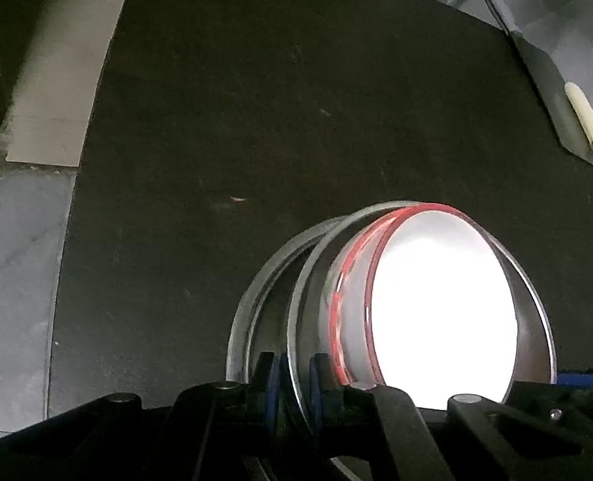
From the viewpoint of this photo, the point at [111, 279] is 20.8 centimetres away.
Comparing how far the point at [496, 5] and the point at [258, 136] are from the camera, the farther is the point at [496, 5].
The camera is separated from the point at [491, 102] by 40.4 centimetres.
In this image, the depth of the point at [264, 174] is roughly 26.7 centimetres.
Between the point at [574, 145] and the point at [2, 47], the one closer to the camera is the point at [574, 145].
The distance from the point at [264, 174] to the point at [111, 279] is 10.4 centimetres.
